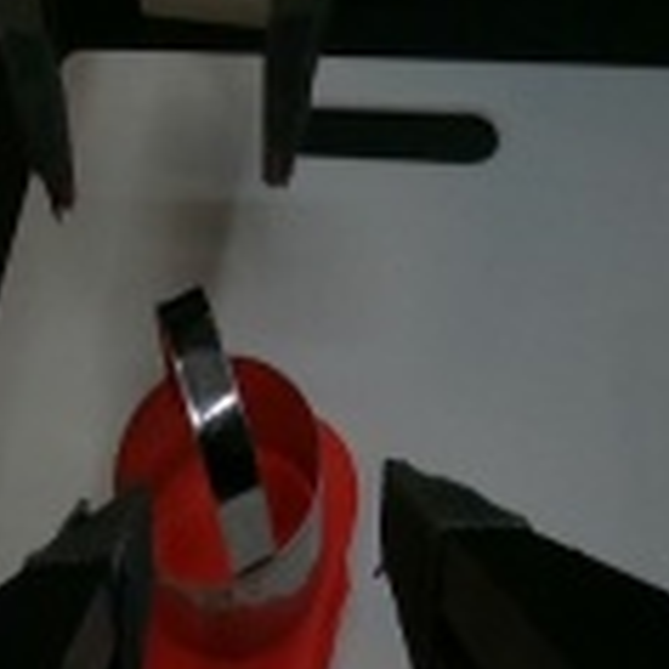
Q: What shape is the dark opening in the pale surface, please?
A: A long slot with a rounded end
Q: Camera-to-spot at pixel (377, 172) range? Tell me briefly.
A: Close to 34.0 cm.
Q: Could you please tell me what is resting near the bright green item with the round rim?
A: The item with the round rim is actually red, and a shiny metallic strip leans across it.
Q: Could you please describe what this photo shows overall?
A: The photo looks down on a pale, flat surface, with dark gripper fingers reaching in from the edges. Towards the lower left is a bright red item with a round rim, and a shiny metallic strip leans across it. The image is rather dim and blurry.
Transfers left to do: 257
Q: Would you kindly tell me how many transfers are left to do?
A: 257 transfers
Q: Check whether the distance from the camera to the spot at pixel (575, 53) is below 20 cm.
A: No
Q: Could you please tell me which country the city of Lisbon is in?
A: Portugal
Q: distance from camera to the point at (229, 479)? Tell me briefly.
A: Close to 20.1 cm.
